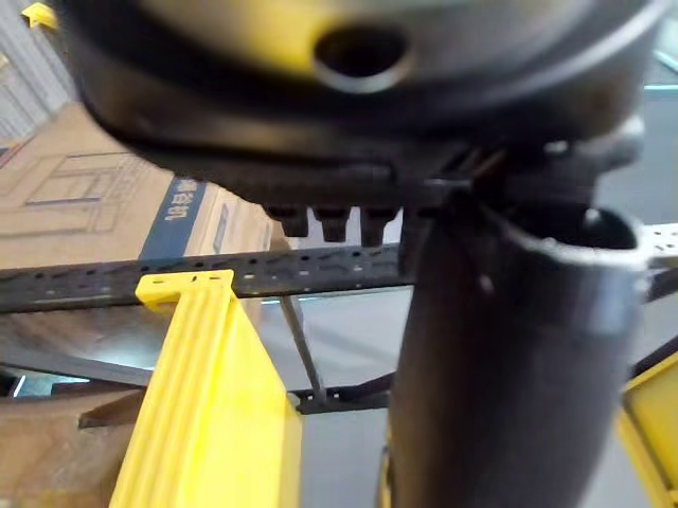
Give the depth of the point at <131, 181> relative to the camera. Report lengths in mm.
635 millimeters.
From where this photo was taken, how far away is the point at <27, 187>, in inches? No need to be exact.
27 inches.
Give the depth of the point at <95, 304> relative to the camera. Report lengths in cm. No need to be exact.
33 centimeters.
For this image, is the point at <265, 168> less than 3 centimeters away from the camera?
No.
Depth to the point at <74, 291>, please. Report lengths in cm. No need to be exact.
33 centimeters.
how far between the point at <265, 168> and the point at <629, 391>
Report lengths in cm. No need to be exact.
79 centimeters.
